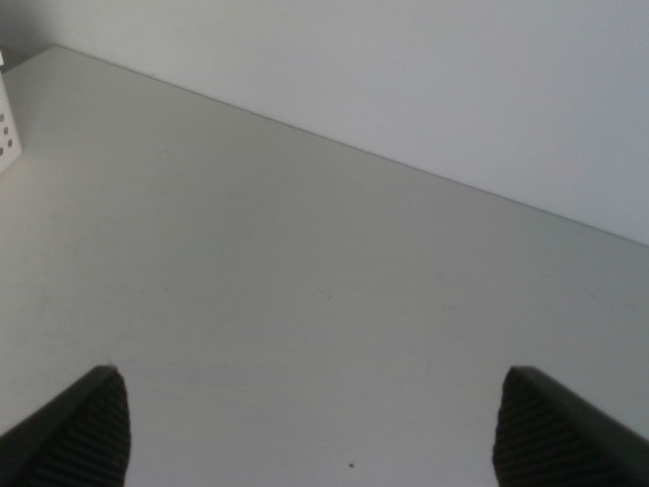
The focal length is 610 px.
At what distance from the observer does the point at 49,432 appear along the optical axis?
8.6 cm

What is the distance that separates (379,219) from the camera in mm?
619

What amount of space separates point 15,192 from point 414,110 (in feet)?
1.391

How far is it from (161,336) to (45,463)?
439mm

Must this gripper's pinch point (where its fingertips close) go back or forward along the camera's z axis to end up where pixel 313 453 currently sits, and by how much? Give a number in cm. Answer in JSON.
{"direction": "forward", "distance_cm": 32.2}

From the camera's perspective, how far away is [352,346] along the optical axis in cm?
50.8

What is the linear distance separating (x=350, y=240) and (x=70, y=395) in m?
0.505

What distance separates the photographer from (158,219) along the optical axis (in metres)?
0.604

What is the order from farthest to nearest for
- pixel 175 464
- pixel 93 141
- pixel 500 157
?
pixel 93 141, pixel 500 157, pixel 175 464

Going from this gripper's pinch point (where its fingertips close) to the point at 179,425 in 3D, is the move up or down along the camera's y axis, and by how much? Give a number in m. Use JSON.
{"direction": "down", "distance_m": 0.104}

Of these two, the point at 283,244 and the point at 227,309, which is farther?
the point at 283,244

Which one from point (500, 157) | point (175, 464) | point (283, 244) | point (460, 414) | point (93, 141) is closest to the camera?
point (175, 464)

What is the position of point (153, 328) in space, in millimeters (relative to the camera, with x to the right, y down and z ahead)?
(-145, 72, 511)

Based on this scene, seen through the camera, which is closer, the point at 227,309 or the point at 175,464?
the point at 175,464

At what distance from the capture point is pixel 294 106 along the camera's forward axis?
71.1 cm

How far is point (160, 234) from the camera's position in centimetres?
58.9

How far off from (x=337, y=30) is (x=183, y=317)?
32.6cm

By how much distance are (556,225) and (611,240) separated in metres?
0.051

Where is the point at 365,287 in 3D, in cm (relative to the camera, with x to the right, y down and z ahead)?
(3.7, 4.0, 55.5)

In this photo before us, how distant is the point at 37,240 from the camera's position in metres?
0.577

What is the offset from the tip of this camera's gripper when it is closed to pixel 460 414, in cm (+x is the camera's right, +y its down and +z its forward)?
(10.3, 9.7, 35.1)

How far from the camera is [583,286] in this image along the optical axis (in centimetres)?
56.9

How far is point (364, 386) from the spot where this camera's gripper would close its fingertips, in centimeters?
37.4

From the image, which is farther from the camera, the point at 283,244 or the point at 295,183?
the point at 295,183

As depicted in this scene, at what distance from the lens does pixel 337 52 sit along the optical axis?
0.638m

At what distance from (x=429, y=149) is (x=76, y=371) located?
413mm

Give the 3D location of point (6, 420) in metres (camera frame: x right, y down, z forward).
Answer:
(-0.238, 0.132, 0.445)
